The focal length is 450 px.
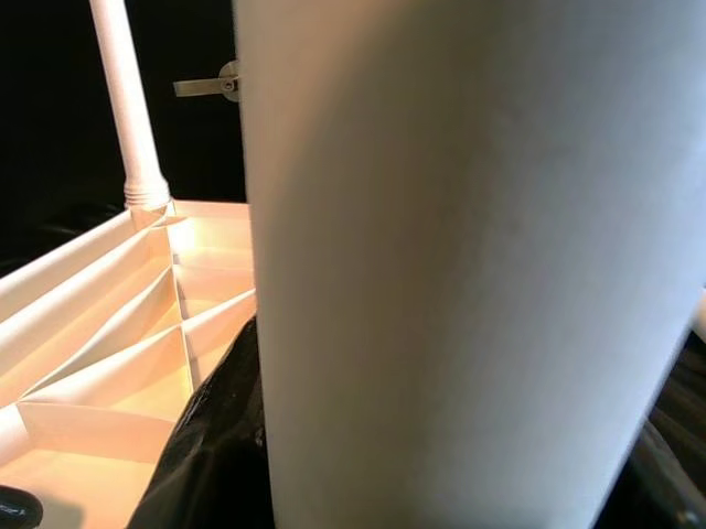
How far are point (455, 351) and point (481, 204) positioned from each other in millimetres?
17

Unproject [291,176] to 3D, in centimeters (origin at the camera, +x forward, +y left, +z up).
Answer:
(4.8, 0.7, 0.9)

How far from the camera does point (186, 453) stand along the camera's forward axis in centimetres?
5.9

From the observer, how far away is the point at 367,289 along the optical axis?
49 mm

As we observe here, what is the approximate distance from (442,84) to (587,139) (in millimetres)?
15

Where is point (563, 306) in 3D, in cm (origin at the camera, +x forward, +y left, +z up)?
(4.8, -2.3, -0.5)

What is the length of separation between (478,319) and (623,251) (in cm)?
1.7

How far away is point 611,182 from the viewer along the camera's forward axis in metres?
0.044

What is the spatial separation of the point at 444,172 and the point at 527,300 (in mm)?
17

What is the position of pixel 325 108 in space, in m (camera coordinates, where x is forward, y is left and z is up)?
(0.044, 0.003, 0.015)

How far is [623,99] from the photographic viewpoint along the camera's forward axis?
41 mm

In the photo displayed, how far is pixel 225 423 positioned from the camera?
62 mm

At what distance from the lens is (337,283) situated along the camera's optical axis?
0.050 metres

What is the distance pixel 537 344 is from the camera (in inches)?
1.95

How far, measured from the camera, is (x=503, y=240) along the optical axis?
45 millimetres

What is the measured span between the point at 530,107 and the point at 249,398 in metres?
0.052

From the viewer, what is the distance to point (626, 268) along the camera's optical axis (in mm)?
47
